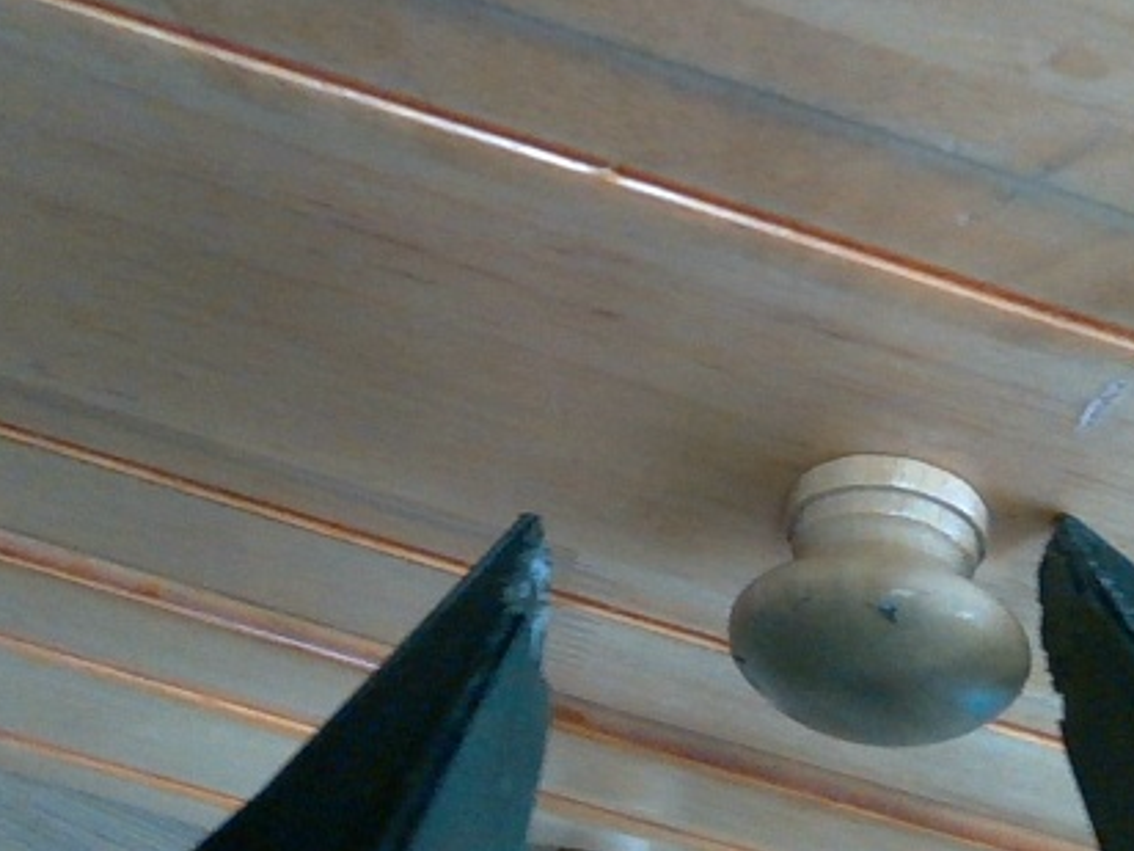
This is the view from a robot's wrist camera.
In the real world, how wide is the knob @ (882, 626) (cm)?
2.2
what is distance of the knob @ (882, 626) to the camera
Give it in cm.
8.5
